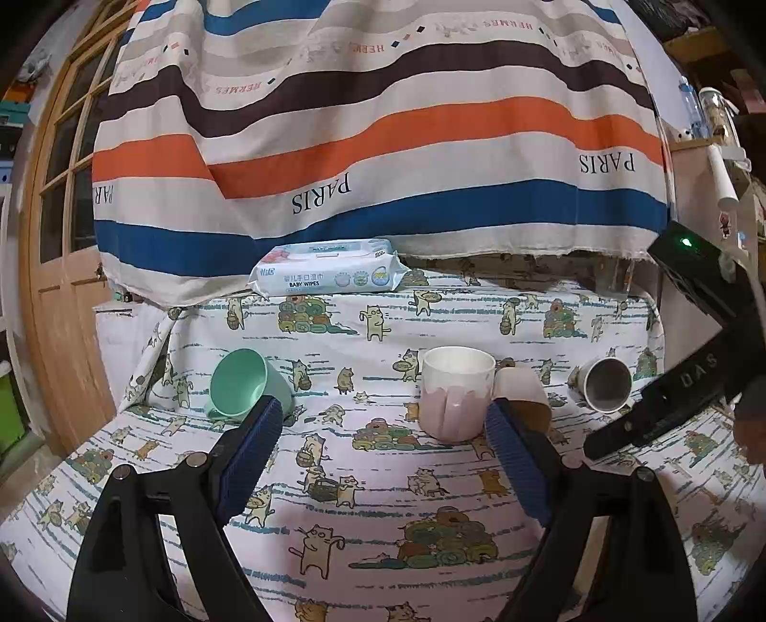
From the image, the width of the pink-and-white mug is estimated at 7.9 cm.
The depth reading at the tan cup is 29.4 cm.
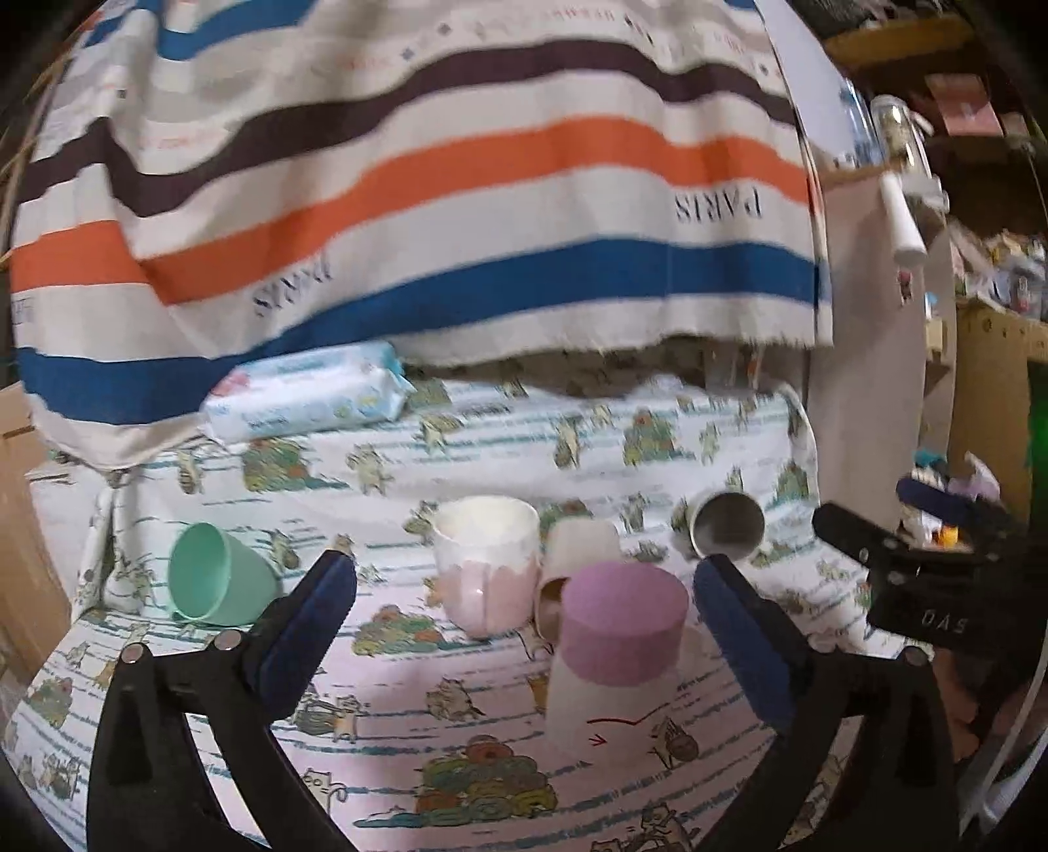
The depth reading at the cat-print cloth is 37.3 cm.
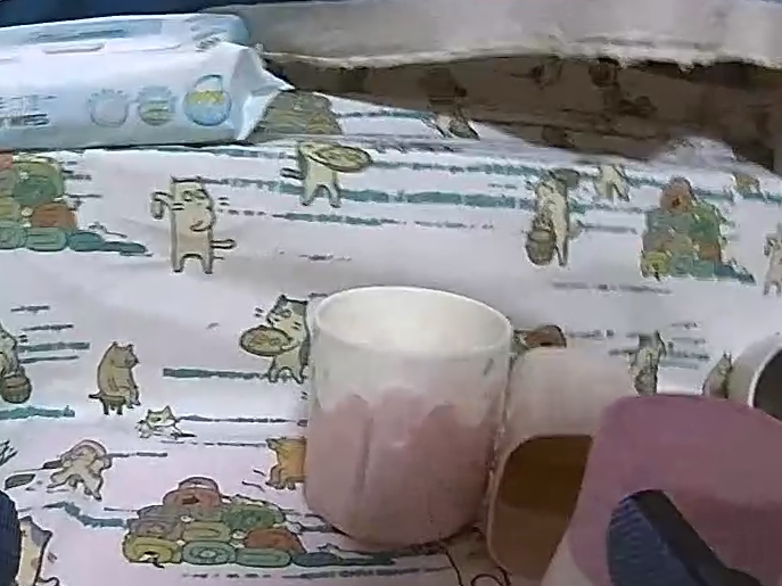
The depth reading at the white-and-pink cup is 25.2 cm.
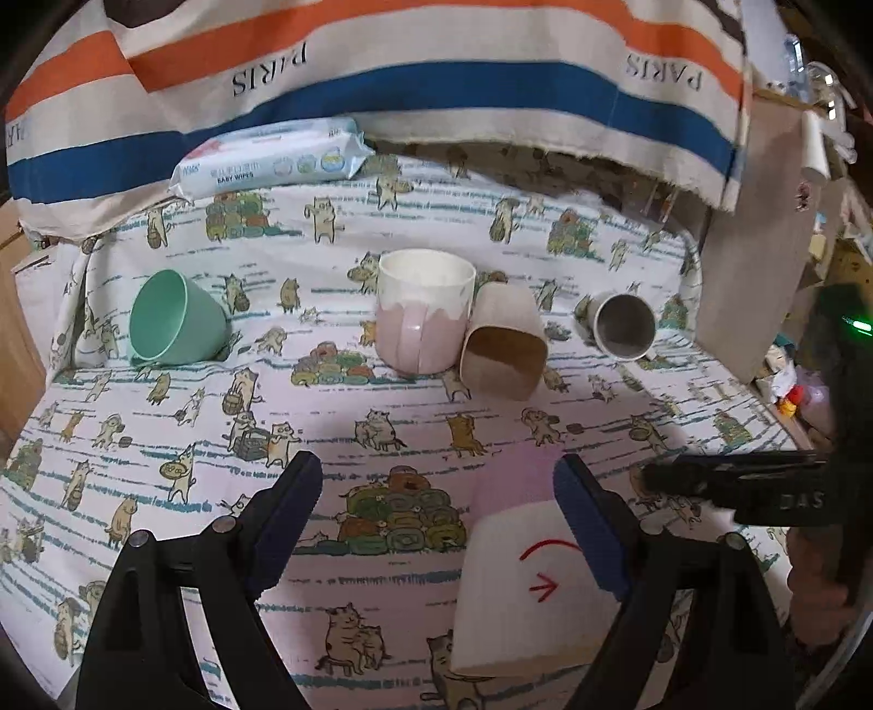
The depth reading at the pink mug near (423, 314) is 25.4 cm.
